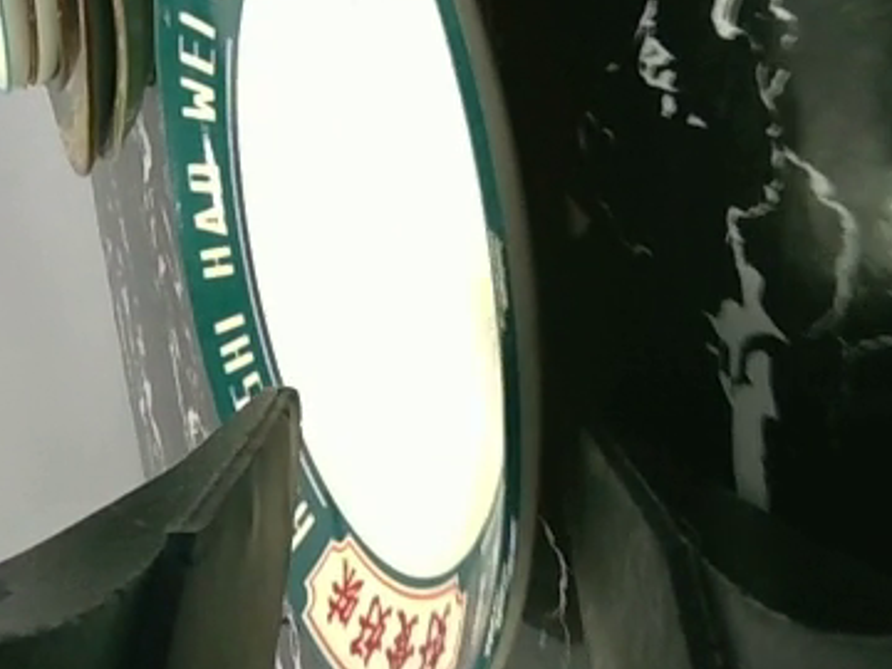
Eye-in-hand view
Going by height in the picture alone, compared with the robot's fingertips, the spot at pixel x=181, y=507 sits lower.
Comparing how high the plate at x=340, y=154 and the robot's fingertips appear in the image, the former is higher.
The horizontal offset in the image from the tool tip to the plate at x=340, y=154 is 0.8 in to the left.
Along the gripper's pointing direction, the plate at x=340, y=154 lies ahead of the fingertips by 3.0 in.
